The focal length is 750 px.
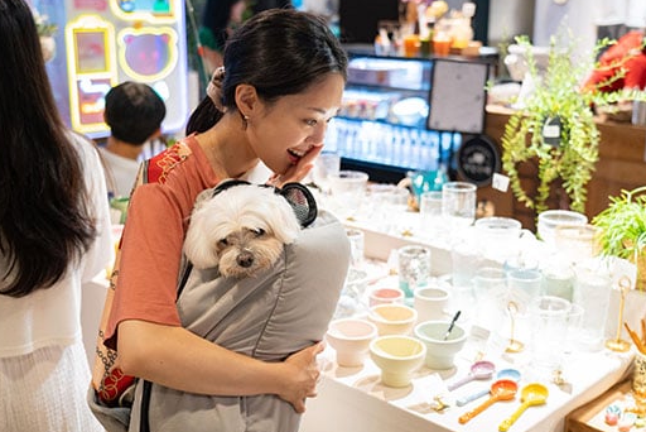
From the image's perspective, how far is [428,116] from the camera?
4.39m

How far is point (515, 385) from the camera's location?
5.91ft

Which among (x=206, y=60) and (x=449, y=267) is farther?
(x=206, y=60)

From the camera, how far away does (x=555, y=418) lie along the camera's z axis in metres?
1.74

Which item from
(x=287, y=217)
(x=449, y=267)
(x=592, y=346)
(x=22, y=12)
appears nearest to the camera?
(x=287, y=217)

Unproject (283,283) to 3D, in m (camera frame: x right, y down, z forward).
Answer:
(-0.07, 0.11, 1.26)

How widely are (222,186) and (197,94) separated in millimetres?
4324

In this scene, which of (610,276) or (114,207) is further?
(114,207)

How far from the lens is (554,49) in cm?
284

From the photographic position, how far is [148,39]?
204 inches

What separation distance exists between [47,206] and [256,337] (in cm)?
70

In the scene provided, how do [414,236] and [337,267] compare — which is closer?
[337,267]

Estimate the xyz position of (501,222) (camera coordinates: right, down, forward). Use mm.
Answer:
(580, 23, 2439)

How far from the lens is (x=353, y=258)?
248 centimetres

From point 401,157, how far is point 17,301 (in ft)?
12.0

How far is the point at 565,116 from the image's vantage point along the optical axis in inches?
106

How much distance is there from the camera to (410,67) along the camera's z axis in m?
5.15

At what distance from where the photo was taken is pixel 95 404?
1419mm

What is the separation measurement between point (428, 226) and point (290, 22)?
1450 mm

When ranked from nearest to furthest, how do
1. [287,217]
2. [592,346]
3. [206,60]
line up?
[287,217] < [592,346] < [206,60]

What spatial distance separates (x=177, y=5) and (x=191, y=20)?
0.22 meters

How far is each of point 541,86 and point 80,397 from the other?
1969mm

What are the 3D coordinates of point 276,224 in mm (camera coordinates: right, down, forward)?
(-74, 13, 1215)
